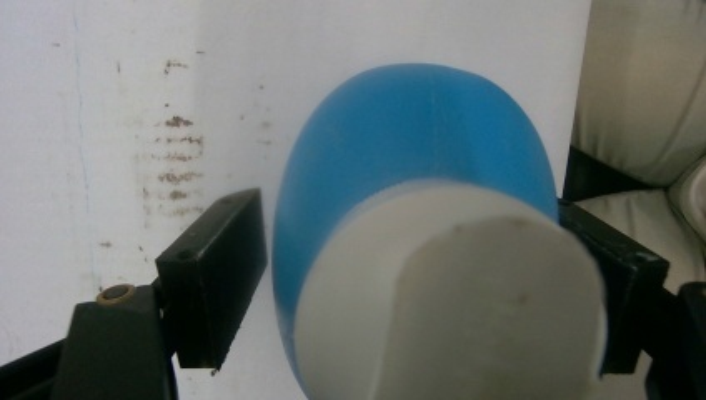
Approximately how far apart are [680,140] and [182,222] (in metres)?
0.442

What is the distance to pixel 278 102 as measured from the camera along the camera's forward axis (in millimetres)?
215

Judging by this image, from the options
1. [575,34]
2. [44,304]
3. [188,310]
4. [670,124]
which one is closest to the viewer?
[188,310]

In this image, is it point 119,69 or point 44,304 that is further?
point 44,304

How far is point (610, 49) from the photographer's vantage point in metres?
0.324

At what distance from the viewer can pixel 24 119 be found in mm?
222

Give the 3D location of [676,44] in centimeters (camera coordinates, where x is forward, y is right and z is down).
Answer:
(31.2, 28.3, -13.5)

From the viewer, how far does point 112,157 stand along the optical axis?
0.733ft

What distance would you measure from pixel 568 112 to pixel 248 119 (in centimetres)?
19.0

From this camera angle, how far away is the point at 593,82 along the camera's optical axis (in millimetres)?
336

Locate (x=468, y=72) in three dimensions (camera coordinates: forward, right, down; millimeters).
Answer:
(208, 68, -73)

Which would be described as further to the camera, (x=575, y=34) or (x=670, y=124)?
(x=670, y=124)

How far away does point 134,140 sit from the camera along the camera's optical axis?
221mm

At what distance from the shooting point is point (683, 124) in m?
0.331

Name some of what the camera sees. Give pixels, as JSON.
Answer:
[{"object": "white cap", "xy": [467, 292]}]

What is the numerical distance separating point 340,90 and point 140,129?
125 mm

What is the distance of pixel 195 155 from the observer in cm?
22.1

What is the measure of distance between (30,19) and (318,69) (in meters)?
0.173
